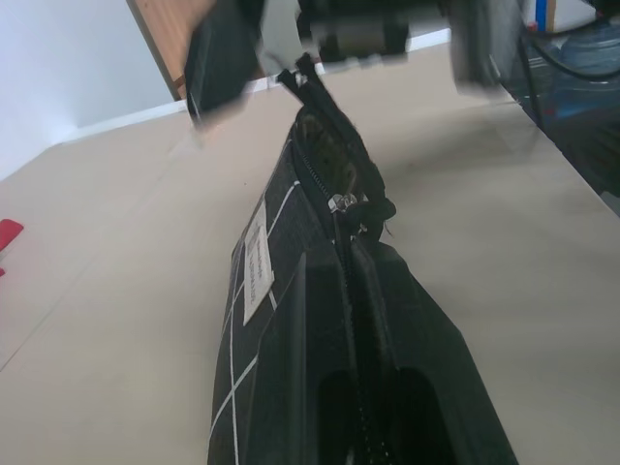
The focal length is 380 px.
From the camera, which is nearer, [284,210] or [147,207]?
[284,210]

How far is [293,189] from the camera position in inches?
5.14

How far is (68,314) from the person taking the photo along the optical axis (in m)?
0.30

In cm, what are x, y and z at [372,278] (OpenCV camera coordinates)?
(1.2, 0.9, 7.3)

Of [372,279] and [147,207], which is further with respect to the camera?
[147,207]

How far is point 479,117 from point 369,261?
312mm

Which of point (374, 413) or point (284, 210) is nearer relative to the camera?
point (374, 413)

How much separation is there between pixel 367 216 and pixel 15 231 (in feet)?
1.57

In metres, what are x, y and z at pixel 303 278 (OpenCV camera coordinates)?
(-0.001, 0.009, 0.072)

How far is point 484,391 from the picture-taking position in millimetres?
58

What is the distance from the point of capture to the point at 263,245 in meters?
0.15

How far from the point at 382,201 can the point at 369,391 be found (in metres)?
0.07

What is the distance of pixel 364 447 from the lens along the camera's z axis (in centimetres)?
6.0

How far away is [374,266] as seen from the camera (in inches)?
2.96

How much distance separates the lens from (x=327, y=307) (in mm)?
67

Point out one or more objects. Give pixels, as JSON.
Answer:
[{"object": "pouch", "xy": [292, 320]}]

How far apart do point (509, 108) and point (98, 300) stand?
0.38 meters

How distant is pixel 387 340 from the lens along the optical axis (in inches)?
2.48
